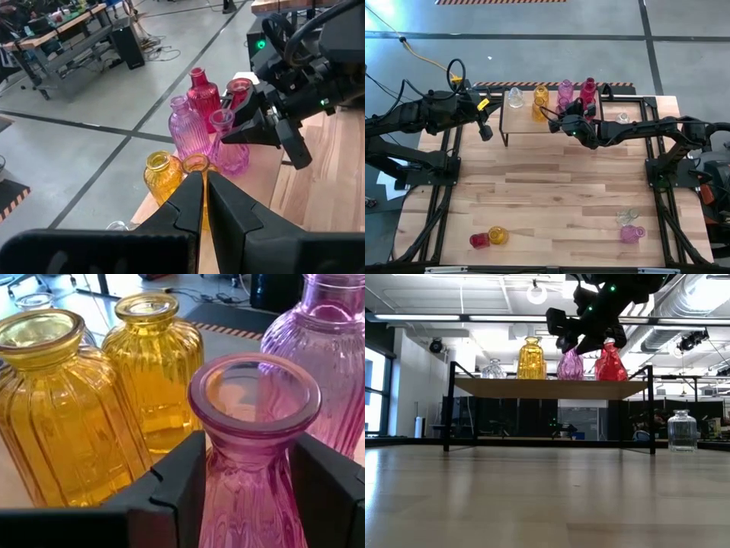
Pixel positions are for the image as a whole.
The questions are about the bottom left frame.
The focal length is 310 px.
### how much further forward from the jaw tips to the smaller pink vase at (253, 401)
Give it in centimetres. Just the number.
0.7

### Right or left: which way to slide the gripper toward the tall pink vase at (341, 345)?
right

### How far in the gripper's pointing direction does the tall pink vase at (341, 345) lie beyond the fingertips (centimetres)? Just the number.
3.1

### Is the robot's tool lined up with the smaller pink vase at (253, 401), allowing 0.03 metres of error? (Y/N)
Y

